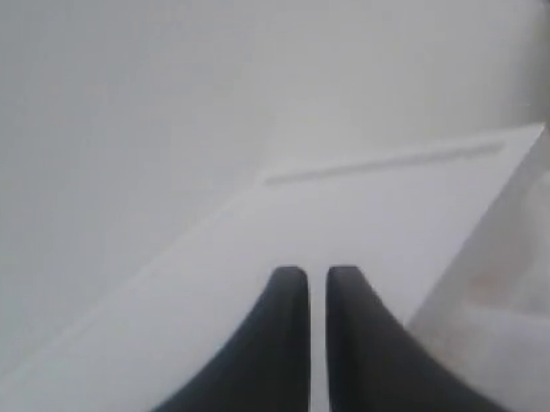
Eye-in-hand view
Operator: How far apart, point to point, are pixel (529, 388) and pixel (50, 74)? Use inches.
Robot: 13.9 in.
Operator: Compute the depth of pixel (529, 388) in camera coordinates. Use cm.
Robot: 39.7 cm.
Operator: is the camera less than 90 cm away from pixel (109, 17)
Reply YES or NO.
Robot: YES.
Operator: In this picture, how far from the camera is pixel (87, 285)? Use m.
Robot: 0.434 m.
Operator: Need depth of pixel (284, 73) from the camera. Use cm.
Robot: 57.0 cm.
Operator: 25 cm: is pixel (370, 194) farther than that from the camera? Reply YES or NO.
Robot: YES.
